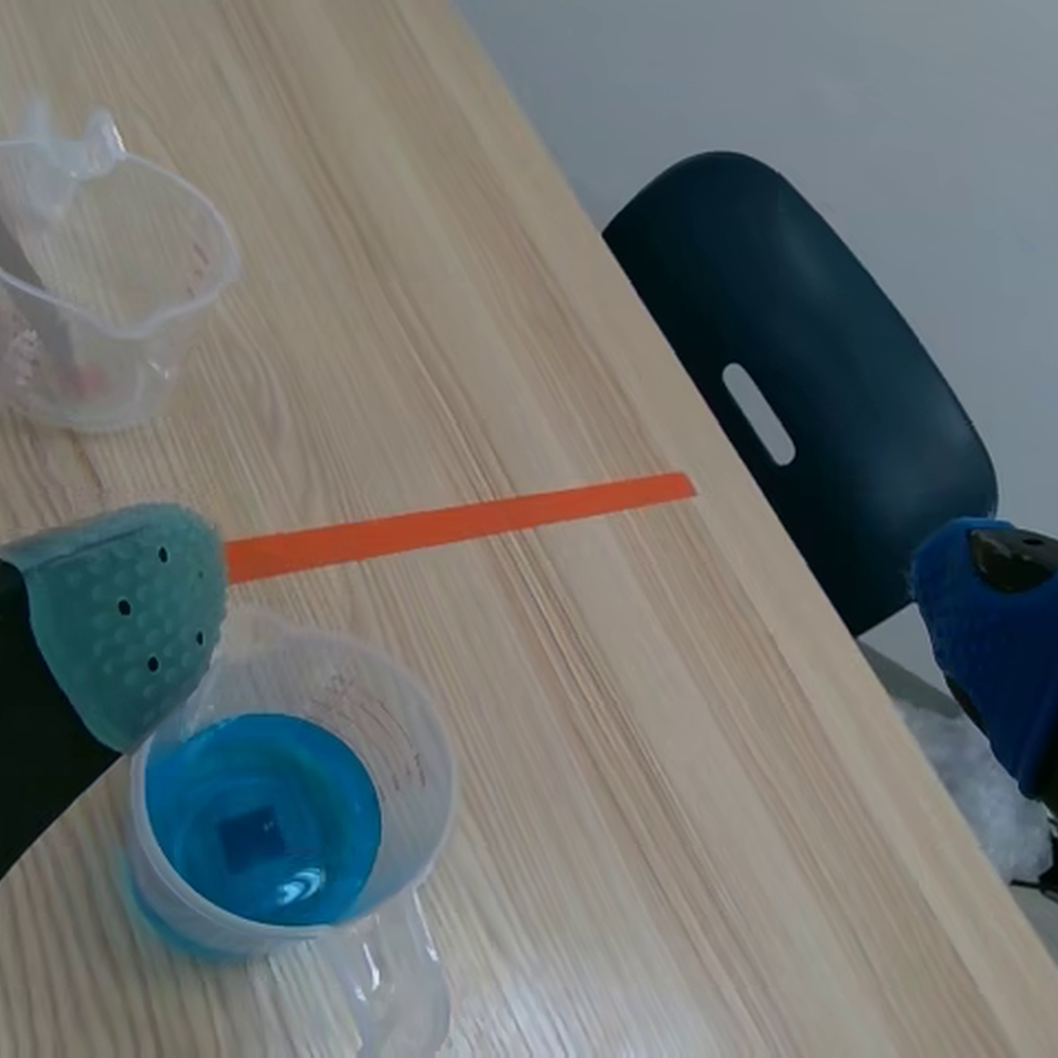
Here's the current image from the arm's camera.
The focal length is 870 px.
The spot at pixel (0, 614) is 26 centimeters above the tabletop.
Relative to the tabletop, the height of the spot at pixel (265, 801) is 2 centimeters.
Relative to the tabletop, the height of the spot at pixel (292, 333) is 0 centimeters.
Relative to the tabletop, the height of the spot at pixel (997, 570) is 30 centimeters.
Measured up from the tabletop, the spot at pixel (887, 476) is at 3 centimeters.
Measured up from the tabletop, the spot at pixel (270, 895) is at 2 centimeters.
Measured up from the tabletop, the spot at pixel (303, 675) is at 7 centimeters.
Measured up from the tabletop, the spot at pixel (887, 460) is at 3 centimeters.
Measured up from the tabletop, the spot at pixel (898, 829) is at 0 centimeters.
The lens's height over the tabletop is 35 centimeters.
